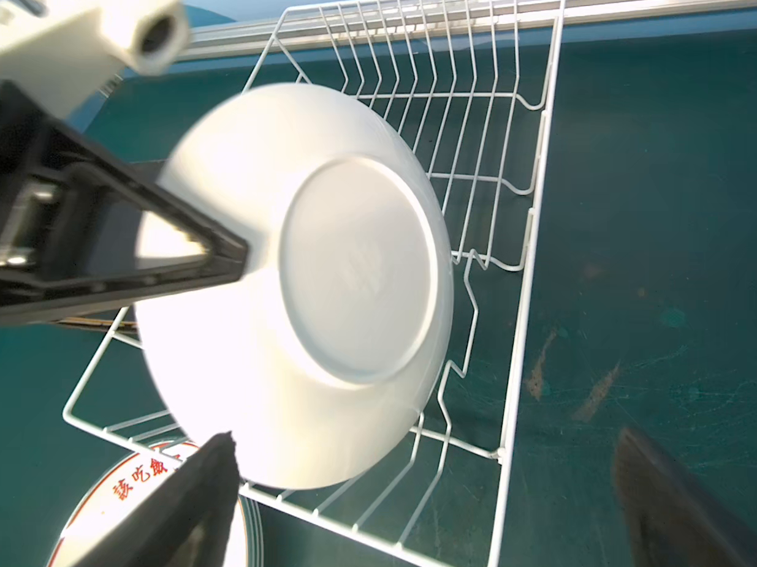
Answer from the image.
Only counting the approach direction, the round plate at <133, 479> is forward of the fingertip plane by 17.4 centimetres.
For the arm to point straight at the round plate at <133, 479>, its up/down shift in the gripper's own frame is 27.6 centimetres down.
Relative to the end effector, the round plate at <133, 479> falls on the left.
